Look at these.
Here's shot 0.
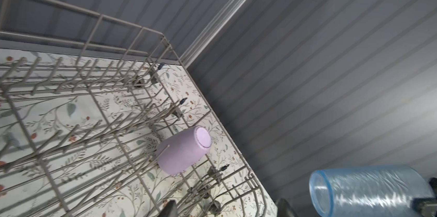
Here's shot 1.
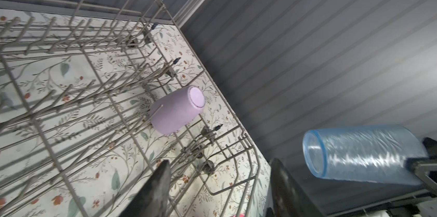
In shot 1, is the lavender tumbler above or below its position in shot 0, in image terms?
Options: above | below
above

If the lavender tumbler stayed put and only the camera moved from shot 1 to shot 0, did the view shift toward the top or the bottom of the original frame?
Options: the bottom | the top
the top

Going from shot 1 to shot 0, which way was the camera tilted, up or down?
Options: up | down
up

